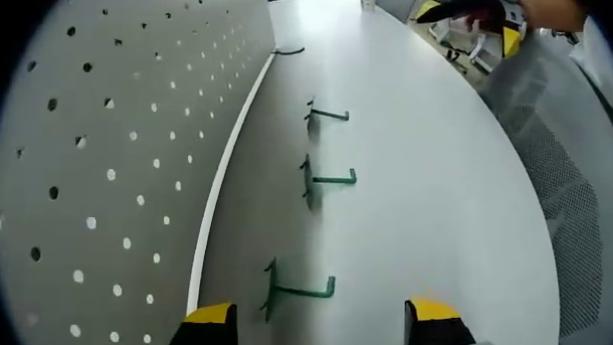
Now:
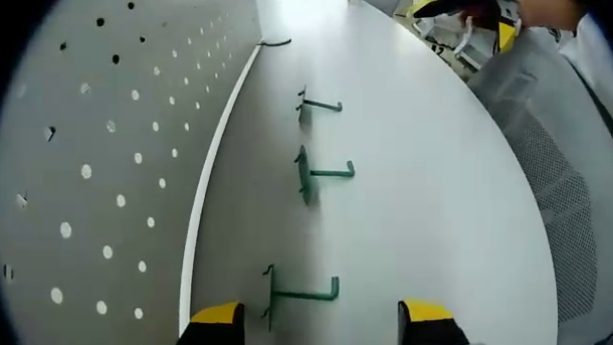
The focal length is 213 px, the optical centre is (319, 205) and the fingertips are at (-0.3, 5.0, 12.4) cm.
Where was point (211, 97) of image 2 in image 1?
[225, 106]
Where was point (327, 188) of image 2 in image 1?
[330, 194]
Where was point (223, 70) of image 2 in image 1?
[236, 80]
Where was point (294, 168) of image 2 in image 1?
[301, 174]
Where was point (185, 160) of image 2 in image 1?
[199, 166]
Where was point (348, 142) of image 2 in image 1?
[353, 149]
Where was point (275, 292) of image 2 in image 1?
[275, 287]
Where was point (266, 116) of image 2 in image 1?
[277, 124]
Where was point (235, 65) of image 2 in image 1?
[248, 75]
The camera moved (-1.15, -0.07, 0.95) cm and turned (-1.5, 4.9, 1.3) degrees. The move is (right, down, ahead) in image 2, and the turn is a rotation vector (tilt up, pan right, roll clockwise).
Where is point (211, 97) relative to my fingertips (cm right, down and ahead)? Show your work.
In image 1: (225, 106)
Lens distortion: too large to triangulate
Estimated depth ≈ 16.0 cm
Right of the camera ≈ -10.0 cm
Down from the camera ≈ -10.1 cm
Offset = (right, down, depth) − fingertips = (-10.0, -10.1, 16.0) − (-0.3, 5.0, 12.4) = (-9.7, -15.1, 3.6) cm
Would the fingertips close on that exact spot? no
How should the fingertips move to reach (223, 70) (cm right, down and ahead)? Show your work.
In image 1: (236, 80)
Lens distortion: too large to triangulate
Estimated depth ≈ 17.6 cm
Right of the camera ≈ -10.2 cm
Down from the camera ≈ -14.3 cm
Offset = (right, down, depth) − fingertips = (-10.2, -14.3, 17.6) − (-0.3, 5.0, 12.4) = (-9.9, -19.3, 5.2) cm
Would the fingertips close on that exact spot? no
